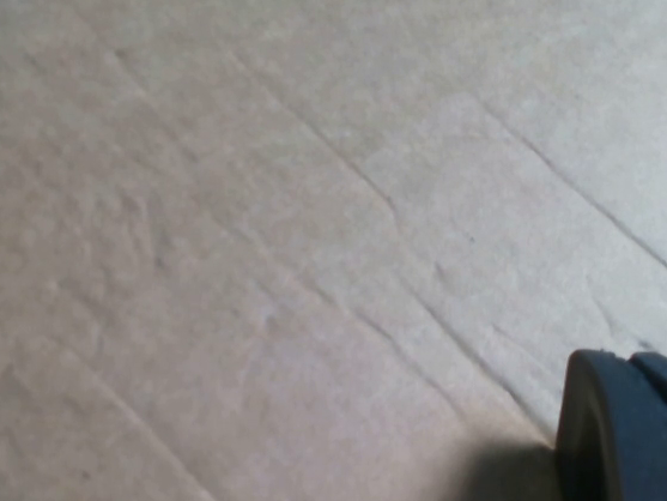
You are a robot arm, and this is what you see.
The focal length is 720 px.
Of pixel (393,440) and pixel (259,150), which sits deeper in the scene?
Pixel (259,150).
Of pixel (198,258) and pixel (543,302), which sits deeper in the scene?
Pixel (543,302).
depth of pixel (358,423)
13.2 cm.
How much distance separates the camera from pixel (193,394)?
12.5 cm.
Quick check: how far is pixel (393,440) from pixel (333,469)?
1.3 cm.
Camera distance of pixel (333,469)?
12.6 cm.
